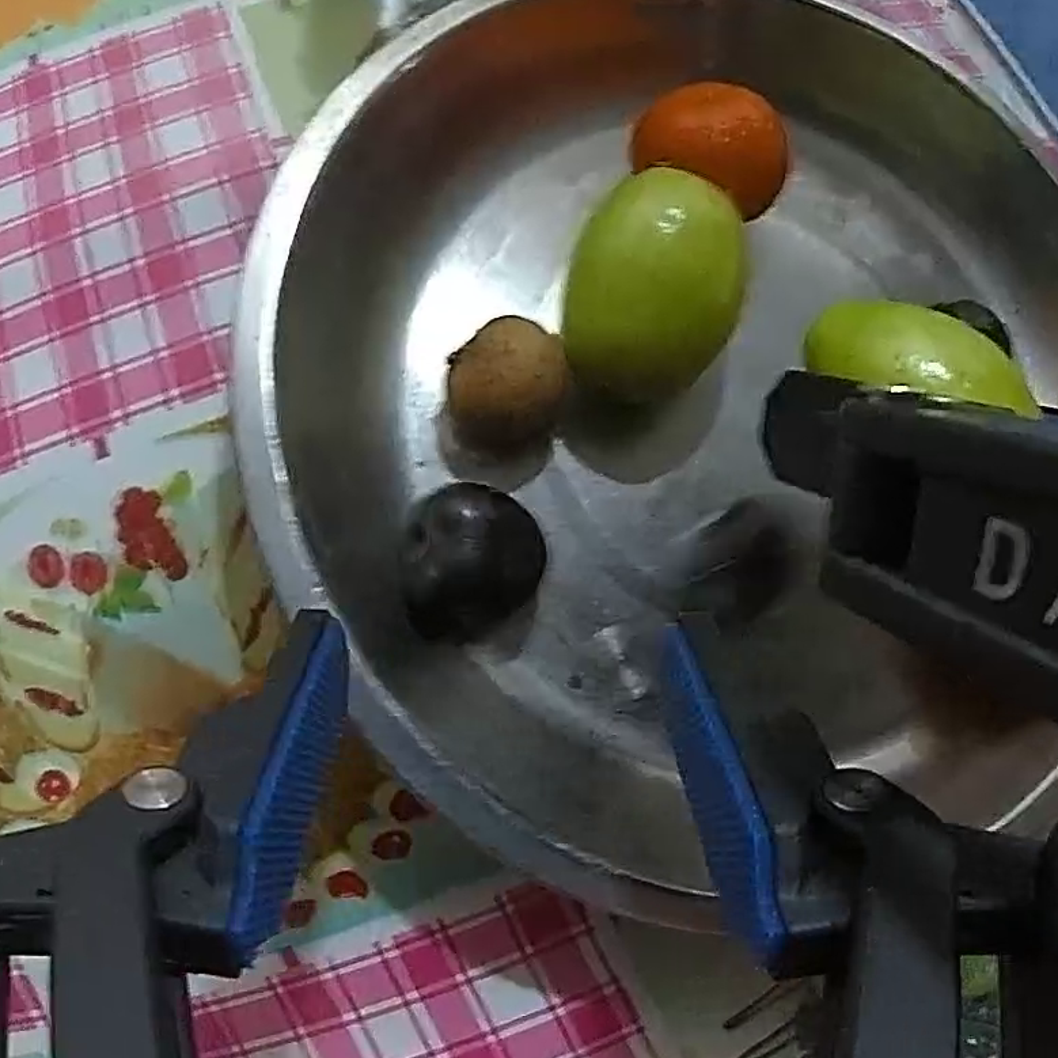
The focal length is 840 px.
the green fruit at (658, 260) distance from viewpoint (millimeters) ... 165
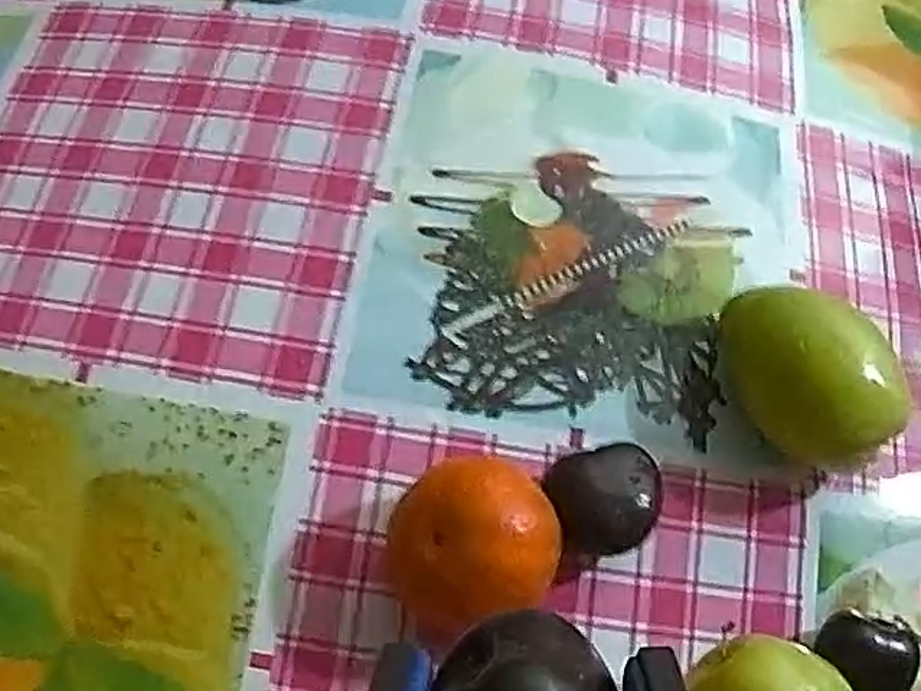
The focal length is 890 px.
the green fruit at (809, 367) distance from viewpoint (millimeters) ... 198
